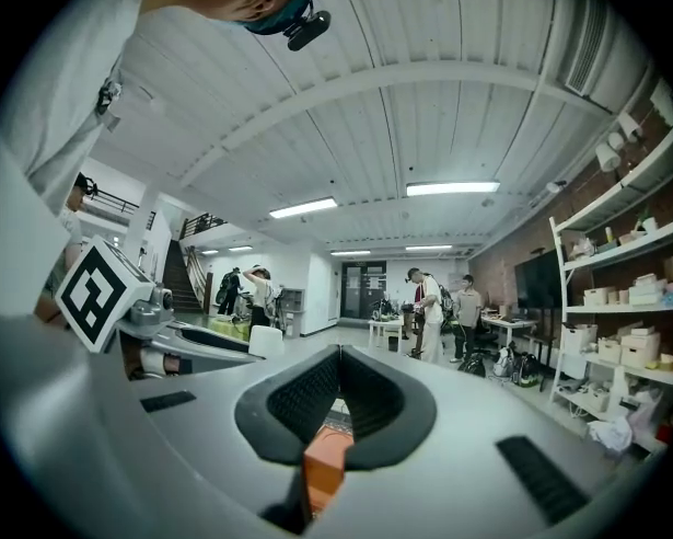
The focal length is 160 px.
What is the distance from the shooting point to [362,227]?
4120 millimetres

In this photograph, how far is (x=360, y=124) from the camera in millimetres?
1419

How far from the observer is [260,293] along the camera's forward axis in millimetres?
2053

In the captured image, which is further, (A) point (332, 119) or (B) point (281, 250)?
(B) point (281, 250)

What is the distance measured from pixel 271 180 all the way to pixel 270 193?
0.379m

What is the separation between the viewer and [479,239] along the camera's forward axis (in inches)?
145.75

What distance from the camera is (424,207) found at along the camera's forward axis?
9.368 feet

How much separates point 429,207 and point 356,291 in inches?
138.31

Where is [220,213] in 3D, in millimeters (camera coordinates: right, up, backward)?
(-2617, 1253, -3181)

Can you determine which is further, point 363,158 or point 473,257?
point 473,257

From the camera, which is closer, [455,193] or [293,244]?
[455,193]

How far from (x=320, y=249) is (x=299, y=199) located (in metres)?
2.362

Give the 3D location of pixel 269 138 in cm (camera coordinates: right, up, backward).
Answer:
(-82.9, 160.0, -163.0)

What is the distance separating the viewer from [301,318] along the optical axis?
178.46 inches

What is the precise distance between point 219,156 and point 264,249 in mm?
3857

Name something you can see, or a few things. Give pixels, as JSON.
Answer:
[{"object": "box", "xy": [325, 472]}]

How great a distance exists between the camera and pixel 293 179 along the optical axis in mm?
2411

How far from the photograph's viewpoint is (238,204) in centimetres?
317.0
